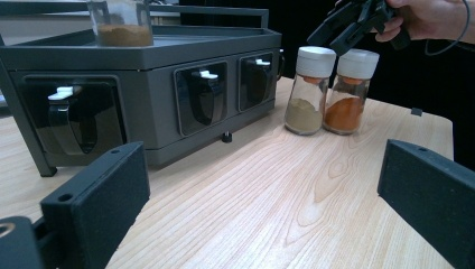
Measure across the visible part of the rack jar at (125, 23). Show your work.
Physical size ≈ 6.1 cm
Opposite edges: (92, 23), (150, 23)
Apparent size = 150 - 92 = 58 px
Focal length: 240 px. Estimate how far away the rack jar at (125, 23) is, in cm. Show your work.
Depth = focal length · physical size / apparent size = 240 · 6.1 / 58 = 25.2 cm
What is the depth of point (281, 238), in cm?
24.0
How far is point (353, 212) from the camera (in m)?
0.279
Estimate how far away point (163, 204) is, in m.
0.273
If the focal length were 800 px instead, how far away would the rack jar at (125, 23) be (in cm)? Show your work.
Depth = focal length · physical size / apparent size = 800 · 6.1 / 58 = 84.1 cm
